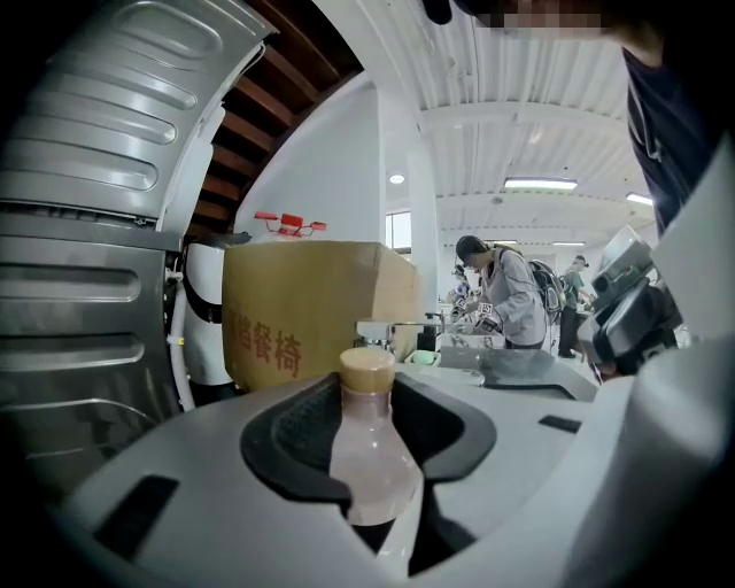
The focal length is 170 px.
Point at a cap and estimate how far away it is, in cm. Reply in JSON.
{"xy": [369, 366], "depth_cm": 8.9}
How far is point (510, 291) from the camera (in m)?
0.914
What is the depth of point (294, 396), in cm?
7.2
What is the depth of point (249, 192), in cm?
149.8
